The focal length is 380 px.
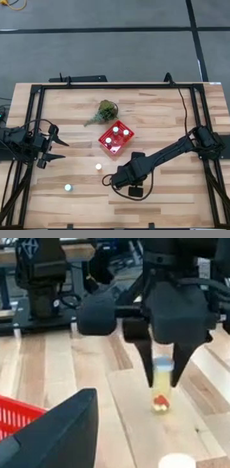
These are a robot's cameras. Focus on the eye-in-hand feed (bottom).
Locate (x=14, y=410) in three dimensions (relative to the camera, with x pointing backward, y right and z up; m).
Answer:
(-0.390, -0.099, -0.057)

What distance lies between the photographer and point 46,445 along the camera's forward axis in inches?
2.89

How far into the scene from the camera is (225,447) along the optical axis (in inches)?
15.29

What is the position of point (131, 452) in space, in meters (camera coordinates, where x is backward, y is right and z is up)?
(-0.396, 0.018, -0.102)

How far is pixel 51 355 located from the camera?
0.664 meters

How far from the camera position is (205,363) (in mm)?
587

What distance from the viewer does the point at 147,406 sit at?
481mm

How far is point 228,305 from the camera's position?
1.211 ft

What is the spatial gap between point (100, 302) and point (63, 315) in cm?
42.1

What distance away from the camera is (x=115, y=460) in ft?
1.268

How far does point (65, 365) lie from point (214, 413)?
0.854 ft

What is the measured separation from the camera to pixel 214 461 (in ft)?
1.216

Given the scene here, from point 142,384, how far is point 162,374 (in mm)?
98

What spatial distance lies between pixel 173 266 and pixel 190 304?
0.042 m

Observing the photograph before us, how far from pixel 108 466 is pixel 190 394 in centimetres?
16.8

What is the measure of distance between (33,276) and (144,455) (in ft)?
1.420

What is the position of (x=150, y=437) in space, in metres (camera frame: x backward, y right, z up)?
(-0.418, 0.039, -0.092)

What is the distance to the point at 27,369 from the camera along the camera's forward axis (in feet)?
2.009
